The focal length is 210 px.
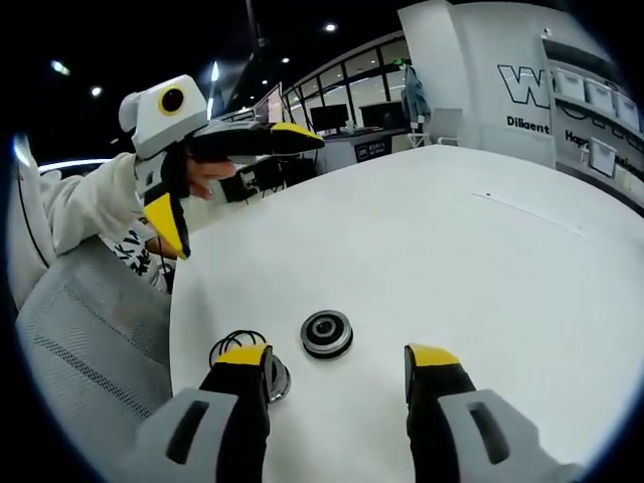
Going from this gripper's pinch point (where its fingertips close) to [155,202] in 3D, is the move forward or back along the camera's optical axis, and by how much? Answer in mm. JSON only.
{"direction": "back", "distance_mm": 26}

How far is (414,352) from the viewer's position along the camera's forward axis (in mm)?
88

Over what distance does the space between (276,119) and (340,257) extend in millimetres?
635

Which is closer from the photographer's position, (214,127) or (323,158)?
(214,127)

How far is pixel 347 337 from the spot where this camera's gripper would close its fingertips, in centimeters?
3.0

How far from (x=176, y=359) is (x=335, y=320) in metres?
0.190

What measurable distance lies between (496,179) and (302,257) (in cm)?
51.4

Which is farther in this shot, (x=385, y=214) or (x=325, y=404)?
(x=385, y=214)

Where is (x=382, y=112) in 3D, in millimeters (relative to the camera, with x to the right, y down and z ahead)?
(755, -2003, 2640)

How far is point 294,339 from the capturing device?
179 millimetres

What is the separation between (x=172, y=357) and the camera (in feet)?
0.558

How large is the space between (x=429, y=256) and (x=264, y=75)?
528.7 cm

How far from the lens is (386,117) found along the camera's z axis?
215.2cm

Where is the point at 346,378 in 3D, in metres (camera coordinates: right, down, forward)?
(0.011, 0.099, 0.139)

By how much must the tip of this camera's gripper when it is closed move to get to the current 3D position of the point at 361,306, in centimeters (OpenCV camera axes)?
(2.5, -0.5, 7.3)

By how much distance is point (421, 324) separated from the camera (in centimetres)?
16.5

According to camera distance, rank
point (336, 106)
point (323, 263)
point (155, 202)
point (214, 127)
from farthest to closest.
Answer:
point (336, 106), point (323, 263), point (214, 127), point (155, 202)

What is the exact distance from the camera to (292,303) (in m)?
0.219

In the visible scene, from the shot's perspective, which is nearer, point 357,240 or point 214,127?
point 214,127

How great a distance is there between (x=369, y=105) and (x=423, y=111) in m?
1.308

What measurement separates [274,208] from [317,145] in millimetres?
335

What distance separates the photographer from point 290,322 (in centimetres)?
19.7

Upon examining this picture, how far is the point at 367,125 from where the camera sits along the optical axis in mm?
2883

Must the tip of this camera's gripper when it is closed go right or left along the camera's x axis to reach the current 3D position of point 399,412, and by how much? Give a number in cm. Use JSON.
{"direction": "right", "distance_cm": 4.2}

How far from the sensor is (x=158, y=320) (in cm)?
23.1

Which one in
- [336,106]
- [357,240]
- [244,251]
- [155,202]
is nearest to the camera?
[155,202]

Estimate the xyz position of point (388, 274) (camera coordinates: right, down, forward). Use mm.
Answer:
(63, 29, 227)
